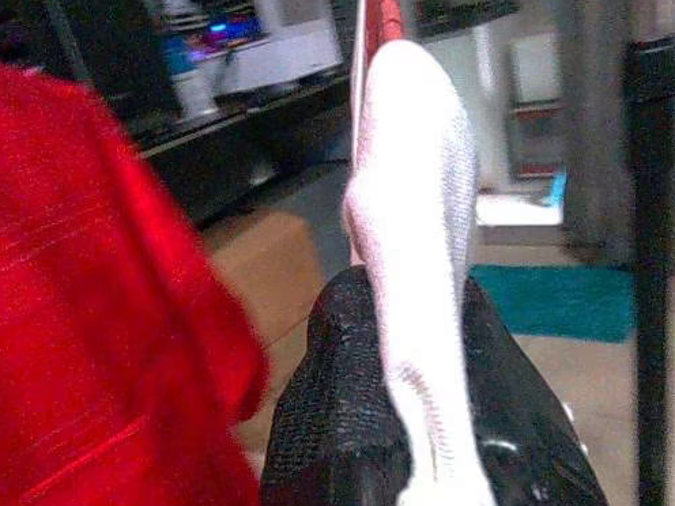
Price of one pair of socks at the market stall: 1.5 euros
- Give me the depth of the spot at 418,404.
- 0.059 m.
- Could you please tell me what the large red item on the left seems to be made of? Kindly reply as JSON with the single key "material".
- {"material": "fabric"}
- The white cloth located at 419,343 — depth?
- 0.061 m.
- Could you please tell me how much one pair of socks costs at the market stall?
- One pair of socks costs 1.5 euros.
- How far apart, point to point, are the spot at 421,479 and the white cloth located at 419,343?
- 0.014 m.
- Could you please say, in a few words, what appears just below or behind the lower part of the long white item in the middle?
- A dark, partly shiny black item
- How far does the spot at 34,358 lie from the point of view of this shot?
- 0.264 m.
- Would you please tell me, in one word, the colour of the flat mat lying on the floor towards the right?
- Teal
